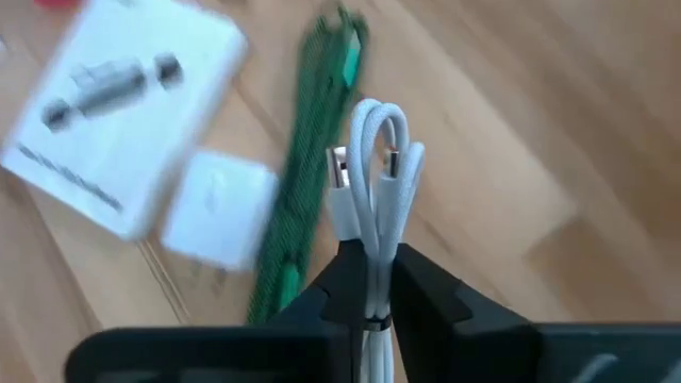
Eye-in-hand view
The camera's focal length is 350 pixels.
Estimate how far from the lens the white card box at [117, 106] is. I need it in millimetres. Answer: Around 171 mm
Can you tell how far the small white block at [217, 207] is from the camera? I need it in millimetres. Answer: Around 147 mm
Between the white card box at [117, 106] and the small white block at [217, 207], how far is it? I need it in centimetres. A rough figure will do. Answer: Around 8 cm
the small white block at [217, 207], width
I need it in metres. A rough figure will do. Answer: Around 0.04 m
